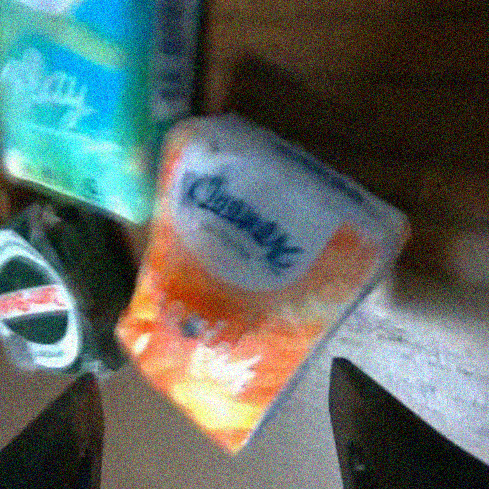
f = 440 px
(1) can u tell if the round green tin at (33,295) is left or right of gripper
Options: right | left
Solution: left
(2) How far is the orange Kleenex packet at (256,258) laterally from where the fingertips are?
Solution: right 1.1 centimeters
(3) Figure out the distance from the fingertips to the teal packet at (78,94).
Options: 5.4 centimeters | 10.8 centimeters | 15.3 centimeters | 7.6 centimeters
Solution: 7.6 centimeters
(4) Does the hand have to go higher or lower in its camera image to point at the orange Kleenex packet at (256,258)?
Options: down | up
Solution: up
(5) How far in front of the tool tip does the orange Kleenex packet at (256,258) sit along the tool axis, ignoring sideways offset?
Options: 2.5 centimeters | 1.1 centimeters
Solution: 1.1 centimeters
